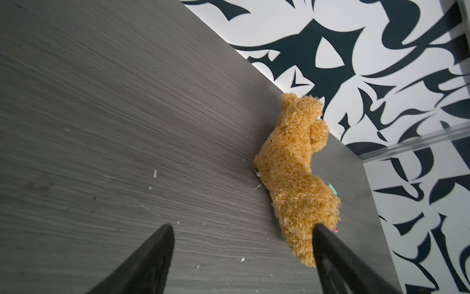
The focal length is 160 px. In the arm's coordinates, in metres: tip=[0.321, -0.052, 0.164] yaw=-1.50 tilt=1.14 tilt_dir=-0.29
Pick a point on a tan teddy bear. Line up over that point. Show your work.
Tan teddy bear: at (306, 202)
Spot straight below the gripper: (163, 243)
Gap right in the picture ~ 0.101 m
Gap up in the picture ~ 0.032 m
Picture right, in the arm's axes = (cos(yaw), sin(yaw)) = (cos(-1.50), sin(-1.50)) = (0.071, -0.997)
Picture up, in the arm's axes = (-sin(yaw), cos(yaw)) = (0.997, 0.071)
Move = gap right * picture right + gap up * picture up = 0.101 * (0.071, -0.997) + 0.032 * (0.997, 0.071) = (0.039, -0.098) m
Target = tip + move = (0.321, -0.052) + (0.039, -0.098) = (0.360, -0.150) m
Length of the move = sqrt(0.039**2 + (-0.098)**2) = 0.105 m
Lined up before the move (within 0.02 m)? 0.105 >= 0.02, so no
